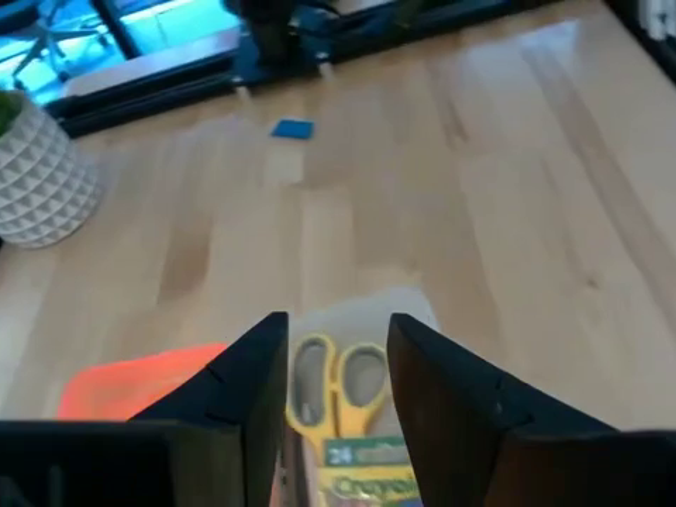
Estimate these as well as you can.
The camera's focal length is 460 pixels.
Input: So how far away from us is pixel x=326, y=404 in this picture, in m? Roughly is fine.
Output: 0.30 m
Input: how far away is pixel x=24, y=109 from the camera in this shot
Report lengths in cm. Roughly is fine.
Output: 43 cm
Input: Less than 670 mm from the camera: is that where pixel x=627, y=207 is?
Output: yep
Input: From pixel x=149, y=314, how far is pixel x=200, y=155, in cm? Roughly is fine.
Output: 21 cm
